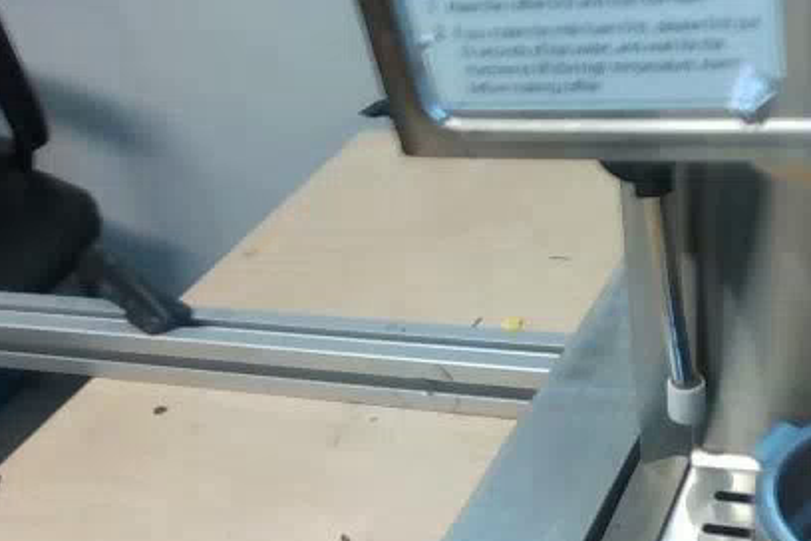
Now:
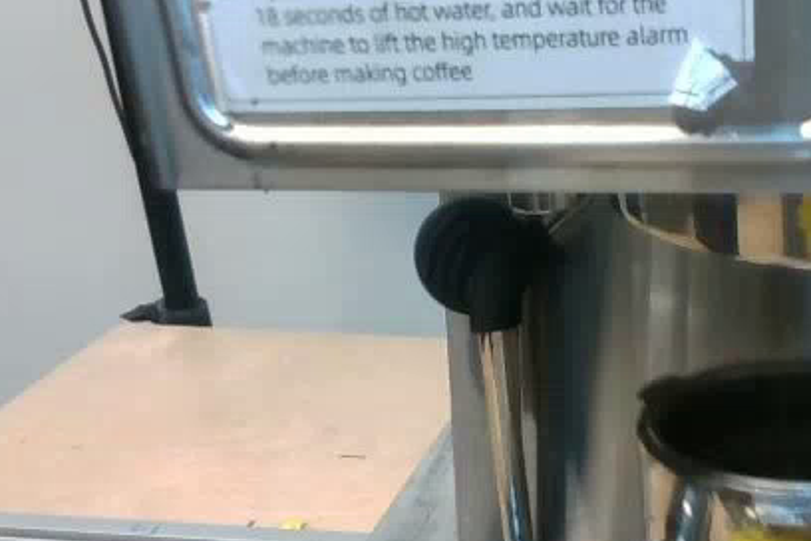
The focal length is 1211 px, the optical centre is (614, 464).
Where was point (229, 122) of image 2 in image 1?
[447, 115]
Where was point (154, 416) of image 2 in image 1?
[395, 222]
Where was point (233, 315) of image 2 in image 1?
hidden
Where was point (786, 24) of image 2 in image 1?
[806, 56]
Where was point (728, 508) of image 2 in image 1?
moved
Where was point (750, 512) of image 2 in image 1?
moved
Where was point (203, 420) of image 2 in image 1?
[436, 225]
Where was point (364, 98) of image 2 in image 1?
[532, 102]
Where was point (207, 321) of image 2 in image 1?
hidden
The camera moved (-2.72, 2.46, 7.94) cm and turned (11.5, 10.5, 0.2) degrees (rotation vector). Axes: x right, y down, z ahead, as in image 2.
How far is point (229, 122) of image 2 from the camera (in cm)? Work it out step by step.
Match in image 1: (447, 115)
Lens distortion: small
With the camera's turn undone = (447, 115) rotated by (-11.5, -10.5, -0.2) degrees = (222, 359)
Disparity in y = 359 - 122 = 237 px
Pixels from centre = 359 - 464 = -105 px
Depth = (focal length · move down - pixels from centre · move ahead) / disparity = (1211 · 2.46 - (-105) · 7.94) / 237 = (2979.06 - (-833.7)) / 237 = 3812.76 / 237 = 16.1 cm
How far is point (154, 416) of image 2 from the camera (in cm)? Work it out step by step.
Match in image 1: (395, 222)
Lens distortion: small
With the camera's turn undone = (395, 222) rotated by (-11.5, -10.5, -0.2) degrees = (161, 464)
Disparity in y = 464 - 416 = 48 px
Pixels from centre = 464 - 464 = 0 px
Depth = (focal length · move down - pixels from centre · move ahead) / disparity = (1211 · 2.46 - 0 · 7.94) / 48 = (2979.06 - 0) / 48 = 2979.06 / 48 = 62.1 cm
